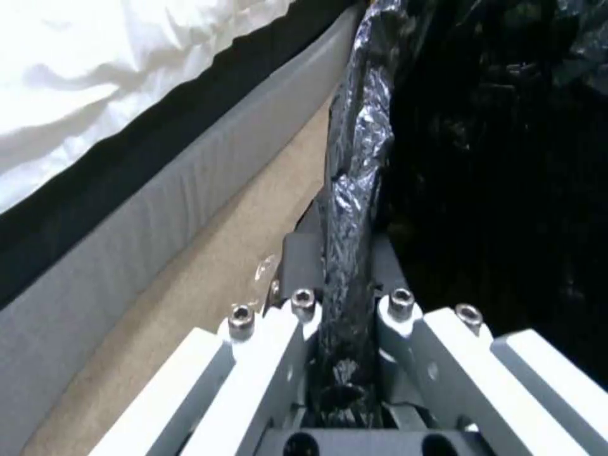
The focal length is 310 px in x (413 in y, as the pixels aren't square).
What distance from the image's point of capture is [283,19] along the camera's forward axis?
2.813 ft

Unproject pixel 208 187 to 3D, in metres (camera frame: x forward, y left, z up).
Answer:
(0.710, 0.220, 0.065)

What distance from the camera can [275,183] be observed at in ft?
2.922

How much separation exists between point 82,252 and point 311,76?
2.660 feet

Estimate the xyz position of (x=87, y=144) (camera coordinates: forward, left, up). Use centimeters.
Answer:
(39.2, 27.8, 7.8)

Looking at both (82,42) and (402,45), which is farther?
(82,42)

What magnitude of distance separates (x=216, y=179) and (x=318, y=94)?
0.578m

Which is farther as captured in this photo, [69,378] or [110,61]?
[69,378]

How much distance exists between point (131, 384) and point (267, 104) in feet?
1.942

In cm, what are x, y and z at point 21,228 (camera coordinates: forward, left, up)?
(37.6, 34.8, -0.3)

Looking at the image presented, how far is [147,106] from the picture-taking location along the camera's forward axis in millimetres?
468

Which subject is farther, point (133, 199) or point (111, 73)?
point (133, 199)

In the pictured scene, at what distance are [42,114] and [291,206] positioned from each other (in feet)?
1.863

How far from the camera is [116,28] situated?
1.252 feet

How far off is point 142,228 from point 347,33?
3.539ft

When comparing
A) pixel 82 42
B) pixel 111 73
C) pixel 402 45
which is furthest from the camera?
pixel 111 73

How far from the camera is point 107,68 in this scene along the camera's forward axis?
0.387 meters

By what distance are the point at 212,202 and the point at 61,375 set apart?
38.0 centimetres

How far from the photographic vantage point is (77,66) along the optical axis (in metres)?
0.353

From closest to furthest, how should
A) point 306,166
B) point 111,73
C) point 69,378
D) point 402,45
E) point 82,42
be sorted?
point 402,45 → point 82,42 → point 111,73 → point 69,378 → point 306,166

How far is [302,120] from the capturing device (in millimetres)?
1082

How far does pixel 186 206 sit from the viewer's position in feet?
2.155

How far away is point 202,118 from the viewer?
646 millimetres
